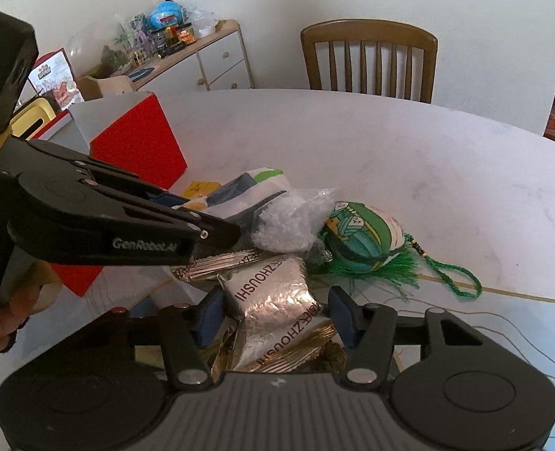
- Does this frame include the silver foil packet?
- Yep
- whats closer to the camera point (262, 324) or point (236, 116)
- That would be point (262, 324).
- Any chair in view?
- Yep
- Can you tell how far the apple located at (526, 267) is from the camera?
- This image doesn't seem to have an apple in it.
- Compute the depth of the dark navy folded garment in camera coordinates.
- I don't see any dark navy folded garment in this image.
